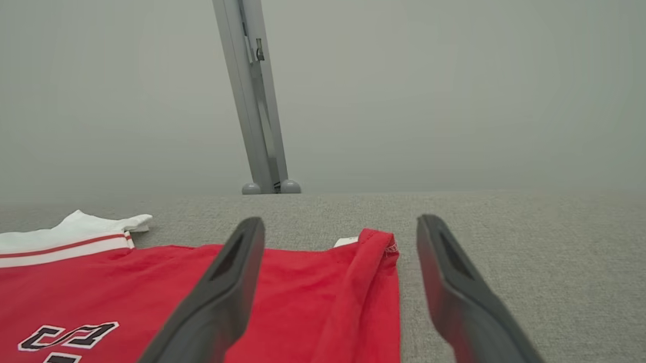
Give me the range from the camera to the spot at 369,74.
Roughly 0.628 m.
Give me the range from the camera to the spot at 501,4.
Roughly 0.547 m.
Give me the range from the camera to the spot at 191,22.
Roughly 0.626 m.
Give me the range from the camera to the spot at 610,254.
Roughly 0.290 m.
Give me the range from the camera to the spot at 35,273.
Roughly 0.310 m.
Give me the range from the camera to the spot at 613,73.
Roughly 0.561 m.
